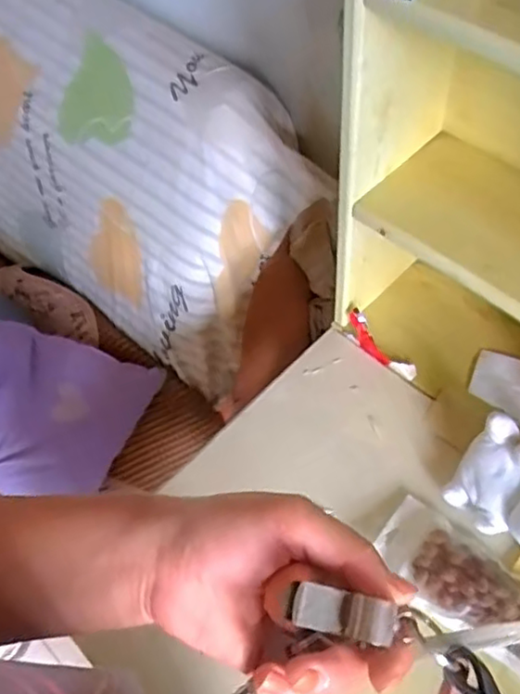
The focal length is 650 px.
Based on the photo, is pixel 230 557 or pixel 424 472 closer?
pixel 230 557

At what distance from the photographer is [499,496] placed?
24.31 inches

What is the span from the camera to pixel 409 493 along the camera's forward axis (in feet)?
2.245

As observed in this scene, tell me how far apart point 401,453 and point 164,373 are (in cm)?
52.4

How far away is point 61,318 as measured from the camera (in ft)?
3.957

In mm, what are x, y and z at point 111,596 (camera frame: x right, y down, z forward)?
(-67, 114, 295)

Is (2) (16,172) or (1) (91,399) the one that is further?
(2) (16,172)

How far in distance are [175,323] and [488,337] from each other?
1.630ft

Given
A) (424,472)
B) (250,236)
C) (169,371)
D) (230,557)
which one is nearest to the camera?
(230,557)

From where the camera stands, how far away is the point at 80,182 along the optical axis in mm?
1056

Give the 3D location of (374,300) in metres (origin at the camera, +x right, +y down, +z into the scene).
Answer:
(0.150, -0.060, 0.832)

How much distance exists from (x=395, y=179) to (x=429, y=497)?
33.7 centimetres

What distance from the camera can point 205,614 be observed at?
0.280 meters

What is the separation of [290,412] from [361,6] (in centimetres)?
42.7

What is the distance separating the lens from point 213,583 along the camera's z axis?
0.890ft

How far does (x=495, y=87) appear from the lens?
59.0 centimetres

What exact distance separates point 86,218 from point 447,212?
0.658 metres

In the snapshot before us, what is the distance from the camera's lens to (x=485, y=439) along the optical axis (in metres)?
0.631

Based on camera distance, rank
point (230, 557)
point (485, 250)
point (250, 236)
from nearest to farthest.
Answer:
point (230, 557)
point (485, 250)
point (250, 236)

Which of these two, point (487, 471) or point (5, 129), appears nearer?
point (487, 471)

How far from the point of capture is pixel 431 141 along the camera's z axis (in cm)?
67.9

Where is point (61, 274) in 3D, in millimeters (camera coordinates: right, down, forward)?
(-358, -130, 1202)

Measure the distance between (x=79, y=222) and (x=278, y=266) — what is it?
13.48 inches
